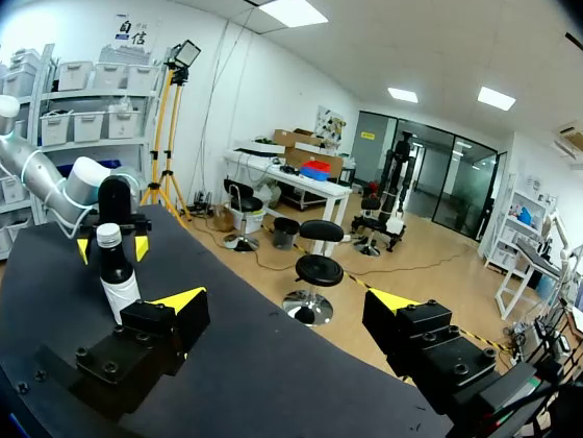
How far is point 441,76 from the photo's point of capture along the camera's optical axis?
2.141 m

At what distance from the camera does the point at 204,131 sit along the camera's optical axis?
7.944ft

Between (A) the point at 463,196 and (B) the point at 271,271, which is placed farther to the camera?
(A) the point at 463,196

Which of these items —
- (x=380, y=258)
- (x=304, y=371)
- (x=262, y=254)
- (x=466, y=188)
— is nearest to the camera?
(x=304, y=371)

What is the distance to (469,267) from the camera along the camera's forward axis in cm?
260.9

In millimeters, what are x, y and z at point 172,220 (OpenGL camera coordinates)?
(-433, -6, -716)

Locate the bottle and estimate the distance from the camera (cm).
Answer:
(119, 285), 24.6 cm

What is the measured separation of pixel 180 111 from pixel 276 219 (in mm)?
1675

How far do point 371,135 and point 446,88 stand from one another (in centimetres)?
298.8

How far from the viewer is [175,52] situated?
48.04 inches

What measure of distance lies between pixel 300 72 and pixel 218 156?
6.919 feet

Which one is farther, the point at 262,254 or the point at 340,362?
the point at 262,254

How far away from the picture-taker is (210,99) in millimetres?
2288

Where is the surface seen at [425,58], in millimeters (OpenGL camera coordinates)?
(1761, 2078, -1889)

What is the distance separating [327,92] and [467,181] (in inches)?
154.67

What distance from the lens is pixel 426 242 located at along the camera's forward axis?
10.851 feet

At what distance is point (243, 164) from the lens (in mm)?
2337

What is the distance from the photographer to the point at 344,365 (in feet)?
1.058
